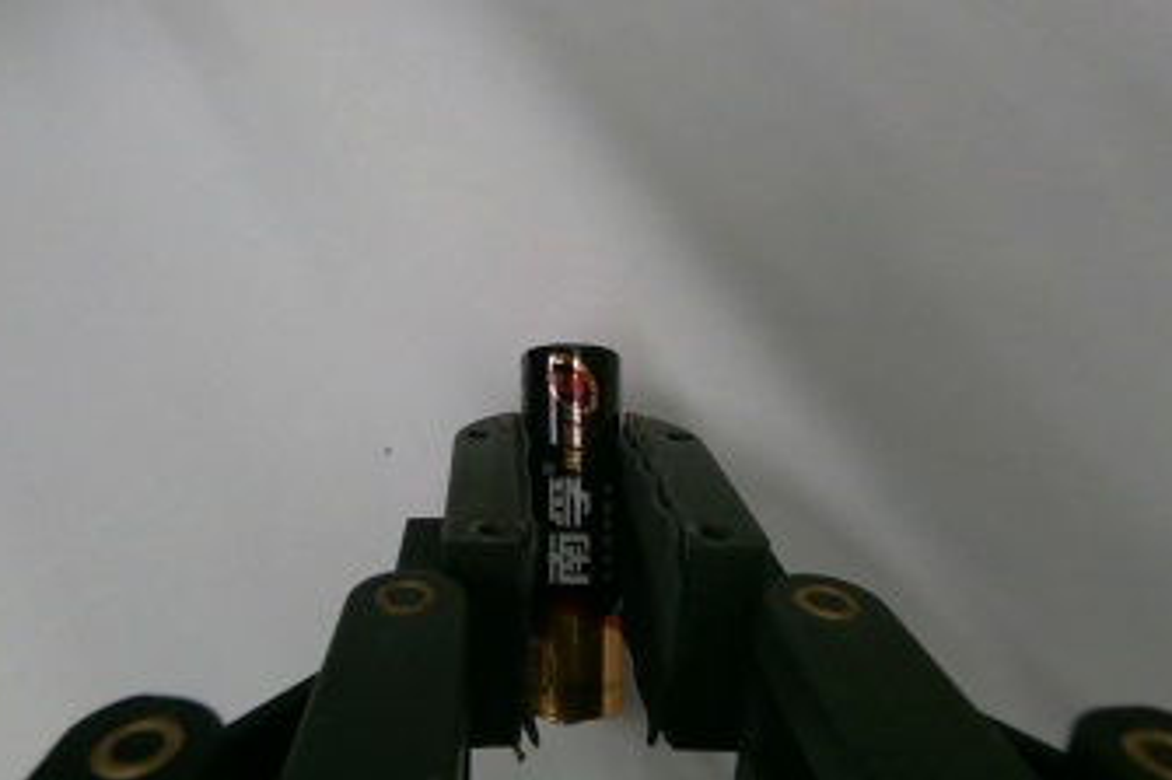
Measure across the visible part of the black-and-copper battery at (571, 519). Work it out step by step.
Real size ≈ 4.9 cm
Opposite edges: (569, 344), (574, 722)
Size in the image = √((574 - 569)² + (722 - 344)²) = 378 px
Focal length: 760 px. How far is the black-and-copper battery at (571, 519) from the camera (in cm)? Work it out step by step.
Depth = focal length × real size / size in the image = 760 × 4.9 / 378 = 9.9 cm
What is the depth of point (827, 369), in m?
0.116
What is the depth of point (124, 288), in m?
0.149
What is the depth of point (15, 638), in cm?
13.9
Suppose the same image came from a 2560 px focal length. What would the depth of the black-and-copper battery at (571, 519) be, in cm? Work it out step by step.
Depth = focal length × real size / size in the image = 2560 × 4.9 / 378 = 33.2 cm
